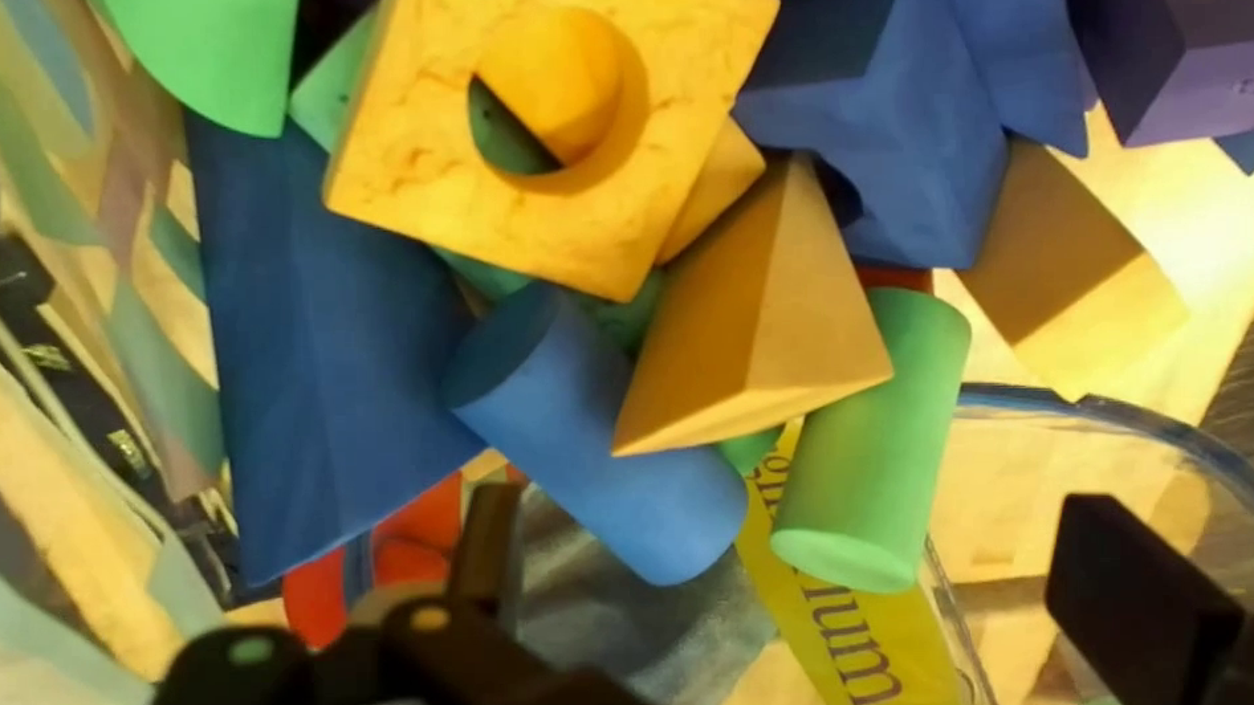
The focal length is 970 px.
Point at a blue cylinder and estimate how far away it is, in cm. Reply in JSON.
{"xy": [537, 375], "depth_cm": 21.5}
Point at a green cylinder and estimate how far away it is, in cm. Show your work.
Position in the image: (850, 532)
Opposite edges: (838, 584), (904, 290)
Size in pixels = √((904 - 838)² + (584 - 290)²) = 301 px
True size ≈ 8.1 cm
Distance = focal length × true size / size in pixels = 970 × 8.1 / 301 = 26.1 cm
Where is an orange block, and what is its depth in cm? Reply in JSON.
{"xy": [761, 349], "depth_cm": 20.2}
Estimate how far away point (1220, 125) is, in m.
0.24
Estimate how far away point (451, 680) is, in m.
0.10
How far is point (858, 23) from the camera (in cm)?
21.0
